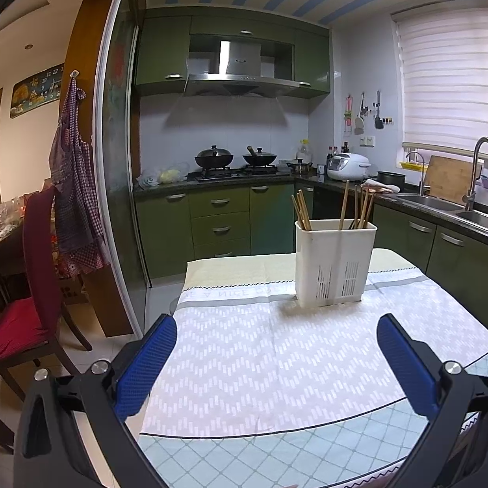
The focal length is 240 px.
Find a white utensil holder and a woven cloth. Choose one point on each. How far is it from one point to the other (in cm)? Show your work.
White utensil holder: pixel (332, 258), depth ≈ 42.1 cm
Woven cloth: pixel (78, 220), depth ≈ 87.6 cm
Difference across the image ≈ 106.7 cm
Depth difference = 87.6 - 42.1 = 45.5 cm
Straight-line distance = √(difference across the image² + depth difference²) = √(106.7² + 45.5²) = 116.0 cm
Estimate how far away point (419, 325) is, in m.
0.39
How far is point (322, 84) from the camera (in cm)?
190.2
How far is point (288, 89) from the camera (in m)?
1.84
